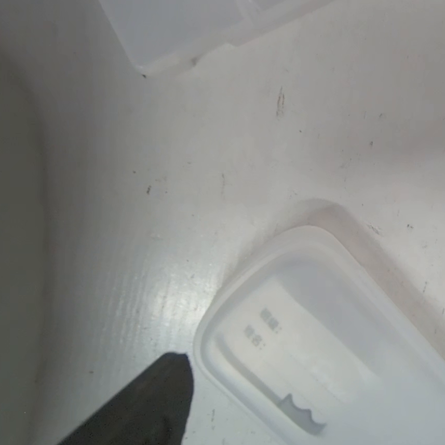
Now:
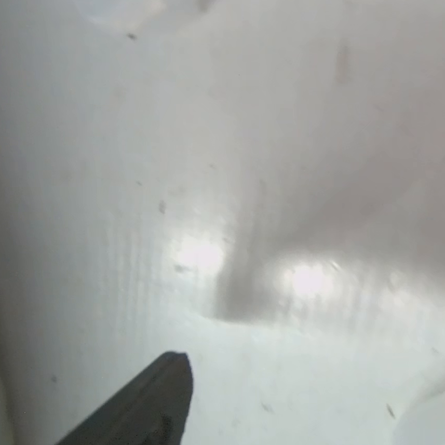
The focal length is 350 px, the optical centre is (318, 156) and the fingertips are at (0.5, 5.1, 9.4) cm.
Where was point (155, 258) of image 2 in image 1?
[137, 230]
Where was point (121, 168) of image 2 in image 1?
[122, 161]
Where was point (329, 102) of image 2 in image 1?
[269, 125]
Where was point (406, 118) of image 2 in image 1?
[316, 138]
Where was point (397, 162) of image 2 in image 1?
[310, 165]
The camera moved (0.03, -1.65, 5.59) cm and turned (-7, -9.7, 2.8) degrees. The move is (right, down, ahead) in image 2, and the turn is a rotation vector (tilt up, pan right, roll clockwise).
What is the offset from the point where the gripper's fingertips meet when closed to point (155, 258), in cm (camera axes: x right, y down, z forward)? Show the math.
Match in image 1: (137, 230)
Lens distortion: small
Corrected for the turn = (137, 230) rotated by (7, 9.7, -2.8) degrees = (212, 189)
Shift in y = 189 − 258 = -69 px
Pixels from centre = 189 − 156 = 33 px
Depth = (focal length × move down − pixels from centre × move ahead) / shift = (350 × (-1.65) − 33 × 5.59) / (-69) = (-577.5 − 184.47) / (-69) = -761.97 / (-69) = 11.0 cm
Right of the camera ≈ -5.2 cm
Down from the camera ≈ 3.0 cm
From the fingertips = (right, down, depth) − fingertips = (-5.2, 3.0, 11.0) − (0.5, 5.1, 9.4) = (-5.7, -2.1, 1.6) cm
Would closing now pinch that exact spot? no
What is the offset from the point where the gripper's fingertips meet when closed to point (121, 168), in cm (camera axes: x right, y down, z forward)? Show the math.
Match in image 1: (122, 161)
Lens distortion: small
Corrected for the turn = (122, 161) rotated by (7, 9.7, -2.8) degrees = (193, 127)
Shift in x = 193 − 121 = 72 px
Pixels from centre = 193 − 318 = -125 px
Depth = (focal length × move right − pixels from centre × move ahead) / shift = (350 × 0.03 − (-125) × 5.59) / 72 = (10.5 − (-698.75)) / 72 = 709.25 / 72 = 9.9 cm
Right of the camera = (x − centre x) × depth / focal length = (121 − 318) × 9.9 / 350 = -5.6 cm
Down from the camera = (y − centre y) × depth / focal length = (168 − 156) × 9.9 / 350 = 0.3 cm
From the fingertips = (right, down, depth) − fingertips = (-5.6, 0.3, 9.9) − (0.5, 5.1, 9.4) = (-6.1, -4.8, 0.5) cm
Would closing now pinch that exact spot? no
